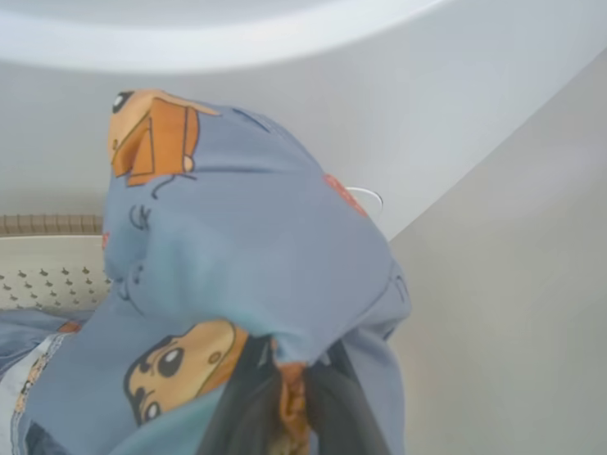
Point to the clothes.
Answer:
[239, 233]

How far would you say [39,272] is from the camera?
0.902 feet

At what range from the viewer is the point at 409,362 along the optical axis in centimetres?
42.5

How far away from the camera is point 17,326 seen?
0.282 m

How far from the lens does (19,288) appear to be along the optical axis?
0.278 m

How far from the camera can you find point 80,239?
0.858ft

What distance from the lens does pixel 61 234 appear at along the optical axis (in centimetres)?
25.7

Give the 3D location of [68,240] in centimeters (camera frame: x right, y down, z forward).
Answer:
(-15.5, 0.9, 26.0)

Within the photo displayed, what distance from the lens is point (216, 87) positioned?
0.714 feet

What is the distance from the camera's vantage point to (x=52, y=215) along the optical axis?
275 mm
